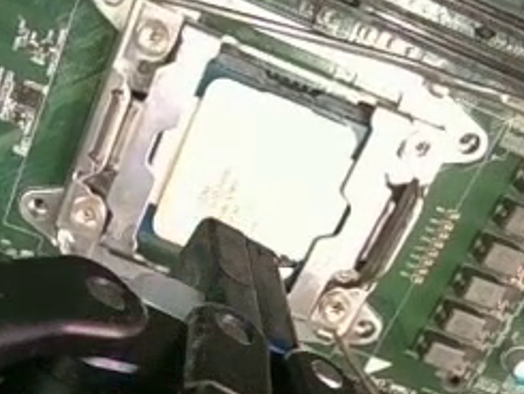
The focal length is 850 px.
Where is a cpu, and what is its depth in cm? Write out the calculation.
Position in the image: (257, 165)
Edges: (175, 151), (343, 211)
Size in the image = √((343 − 175)² + (211 − 151)²) = 178 px
True size ≈ 4.5 cm
Depth = focal length × true size ÷ size in the image = 850 × 4.5 ÷ 178 = 21.5 cm
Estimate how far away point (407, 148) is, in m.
0.206
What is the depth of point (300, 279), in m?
0.221
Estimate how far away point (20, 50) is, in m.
0.203
